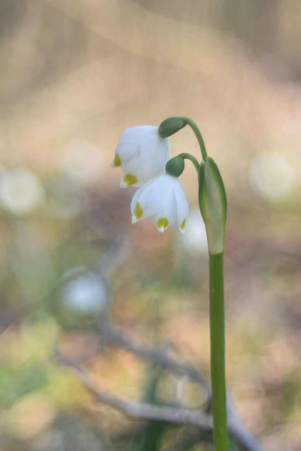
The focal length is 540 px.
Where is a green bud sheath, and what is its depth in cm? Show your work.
Position in the image: (212, 204)
Edges: (207, 156), (217, 254)
Apparent size = √((217 - 207)² + (254 - 156)²) = 99 px
True size ≈ 3.4 cm
Distance = focal length · true size / apparent size = 540 · 3.4 / 99 = 18.5 cm
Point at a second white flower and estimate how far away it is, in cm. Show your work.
Position in the image: (161, 203)
Edges: (133, 197), (188, 209)
Apparent size = √((188 - 133)² + (209 - 197)²) = 56 px
True size ≈ 2.1 cm
Distance = focal length · true size / apparent size = 540 · 2.1 / 56 = 20.2 cm
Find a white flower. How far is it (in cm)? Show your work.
Position in the image: (141, 155)
Edges: (125, 187), (154, 125)
Apparent size = √((154 - 125)² + (187 - 125)²) = 68 px
True size ≈ 2.5 cm
Distance = focal length · true size / apparent size = 540 · 2.5 / 68 = 19.9 cm
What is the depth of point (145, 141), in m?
0.199
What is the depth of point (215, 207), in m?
0.186
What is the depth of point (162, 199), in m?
0.194
